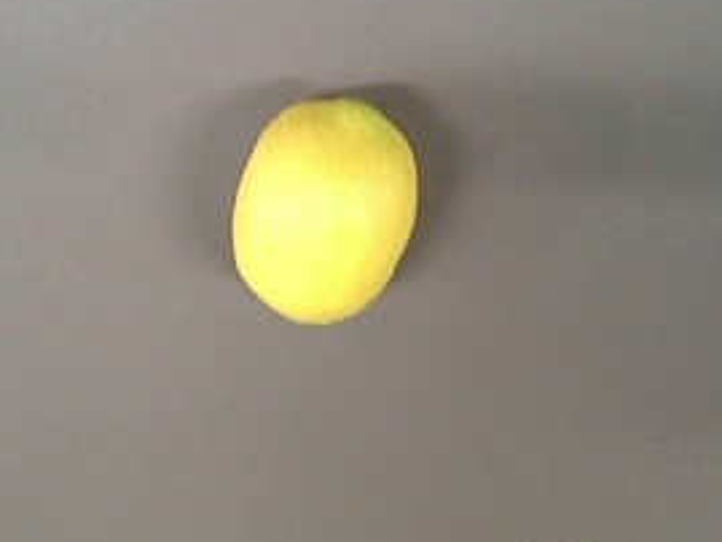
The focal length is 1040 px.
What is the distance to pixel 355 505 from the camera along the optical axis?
469mm

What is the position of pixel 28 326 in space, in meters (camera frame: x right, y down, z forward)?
(-0.141, 0.023, 0.433)

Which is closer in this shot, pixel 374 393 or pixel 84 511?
pixel 374 393

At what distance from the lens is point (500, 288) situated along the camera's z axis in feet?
1.373

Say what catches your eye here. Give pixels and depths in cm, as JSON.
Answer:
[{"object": "lemon", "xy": [326, 210], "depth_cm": 34.3}]

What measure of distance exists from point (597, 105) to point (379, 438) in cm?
16.8

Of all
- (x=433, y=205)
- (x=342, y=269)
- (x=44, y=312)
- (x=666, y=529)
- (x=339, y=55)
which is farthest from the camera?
(x=666, y=529)

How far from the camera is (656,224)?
405 mm

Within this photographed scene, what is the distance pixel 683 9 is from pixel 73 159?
23.2 cm

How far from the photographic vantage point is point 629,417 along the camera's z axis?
44.4cm

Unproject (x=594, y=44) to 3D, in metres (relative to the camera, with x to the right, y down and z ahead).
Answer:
(0.083, -0.081, 0.374)

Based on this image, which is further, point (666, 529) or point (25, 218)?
point (666, 529)

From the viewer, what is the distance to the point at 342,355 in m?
0.435

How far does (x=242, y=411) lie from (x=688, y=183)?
20.3 centimetres

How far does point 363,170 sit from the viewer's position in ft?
1.117

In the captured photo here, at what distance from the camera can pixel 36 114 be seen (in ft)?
1.284

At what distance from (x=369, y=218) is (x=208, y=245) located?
9.5 cm

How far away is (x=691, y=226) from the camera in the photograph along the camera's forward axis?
0.405 m
